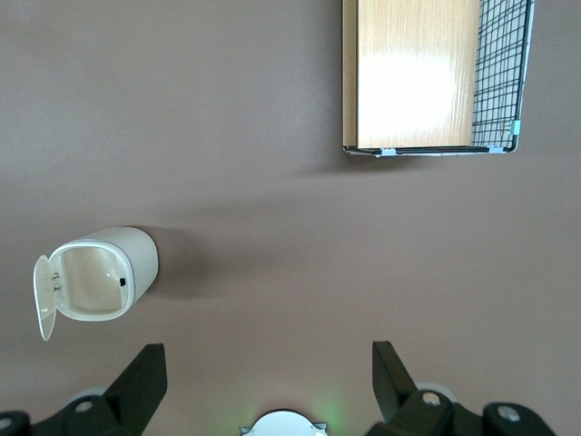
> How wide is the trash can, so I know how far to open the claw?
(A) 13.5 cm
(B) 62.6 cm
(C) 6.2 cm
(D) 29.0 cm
A
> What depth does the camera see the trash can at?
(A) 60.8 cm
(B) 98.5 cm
A
